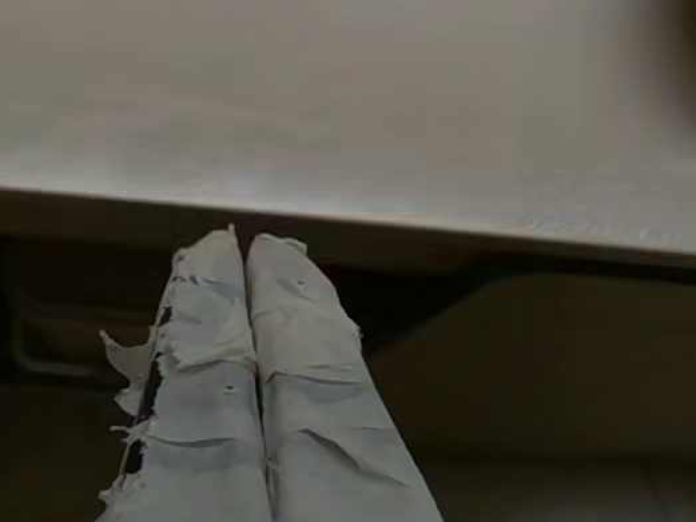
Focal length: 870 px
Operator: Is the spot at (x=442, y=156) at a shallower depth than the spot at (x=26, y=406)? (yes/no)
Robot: Yes
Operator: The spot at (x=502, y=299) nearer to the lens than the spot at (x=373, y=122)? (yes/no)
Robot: No
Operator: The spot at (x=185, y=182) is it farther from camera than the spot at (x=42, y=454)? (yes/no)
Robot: No
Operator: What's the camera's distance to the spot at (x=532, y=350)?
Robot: Roughly 539 millimetres.
